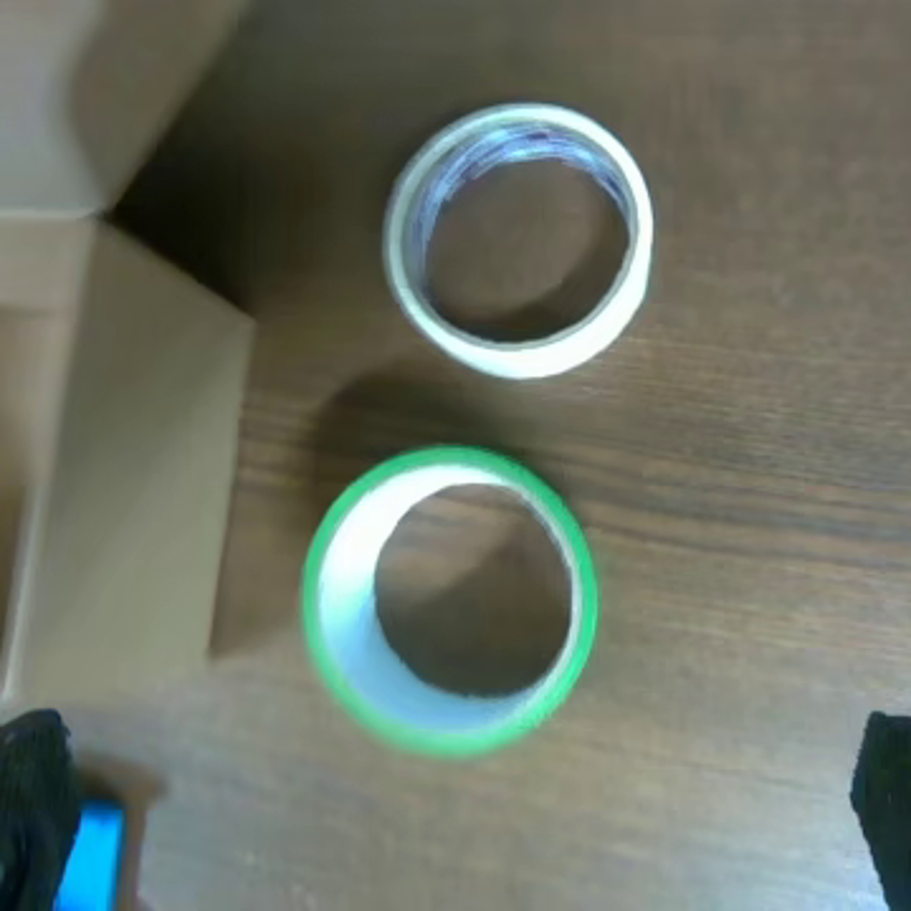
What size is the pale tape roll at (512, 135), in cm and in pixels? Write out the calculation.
Actual size ≈ 9.5 cm
Edges: (518, 105), (518, 378)
Size in the image = 378 - 105 = 273 px
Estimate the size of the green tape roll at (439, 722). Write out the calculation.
Actual size ≈ 8.9 cm
Edges: (343, 494), (556, 707)
Size in the image = √((556 - 343)² + (707 - 494)²) = 301 px
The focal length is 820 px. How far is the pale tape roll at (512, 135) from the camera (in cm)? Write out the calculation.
Depth = focal length × actual size / size in the image = 820 × 9.5 / 273 = 28.5 cm
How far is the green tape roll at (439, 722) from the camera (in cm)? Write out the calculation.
Depth = focal length × actual size / size in the image = 820 × 8.9 / 301 = 24.2 cm
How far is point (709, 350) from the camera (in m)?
0.287
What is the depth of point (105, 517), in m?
0.238
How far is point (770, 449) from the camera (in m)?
0.279
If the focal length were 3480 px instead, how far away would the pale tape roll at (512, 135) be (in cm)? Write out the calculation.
Depth = focal length × actual size / size in the image = 3480 × 9.5 / 273 = 121.1 cm
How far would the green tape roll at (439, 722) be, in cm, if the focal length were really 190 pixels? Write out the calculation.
Depth = focal length × actual size / size in the image = 190 × 8.9 / 301 = 5.6 cm
